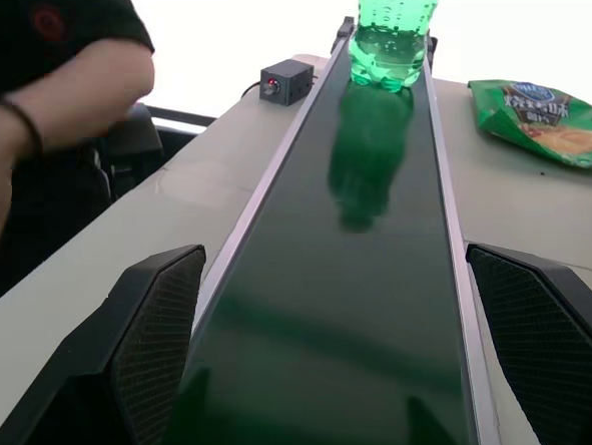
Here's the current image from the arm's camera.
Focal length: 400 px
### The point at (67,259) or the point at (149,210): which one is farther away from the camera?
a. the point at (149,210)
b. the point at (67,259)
a

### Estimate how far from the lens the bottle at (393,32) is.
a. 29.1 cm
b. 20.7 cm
a

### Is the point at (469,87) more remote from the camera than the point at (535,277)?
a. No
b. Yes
b

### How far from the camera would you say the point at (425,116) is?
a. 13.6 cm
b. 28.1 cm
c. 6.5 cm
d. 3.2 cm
b

